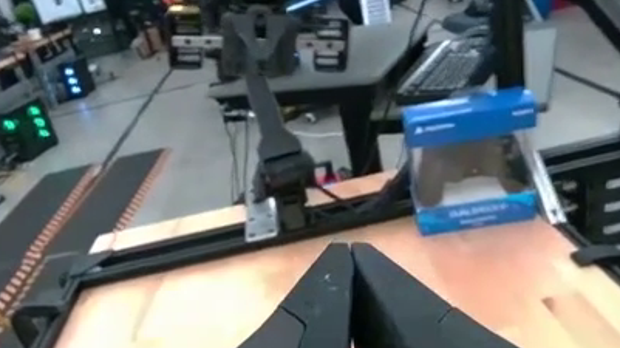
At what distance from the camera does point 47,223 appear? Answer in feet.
approximately 10.2 ft
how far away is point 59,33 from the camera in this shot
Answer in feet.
approximately 17.8 ft
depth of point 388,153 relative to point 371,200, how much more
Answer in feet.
approximately 1.0 ft
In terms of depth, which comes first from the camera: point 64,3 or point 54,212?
point 54,212
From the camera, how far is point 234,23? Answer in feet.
approximately 1.6 ft
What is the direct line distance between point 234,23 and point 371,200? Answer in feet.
approximately 1.4 ft
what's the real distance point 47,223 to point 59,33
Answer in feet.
approximately 10.3 ft
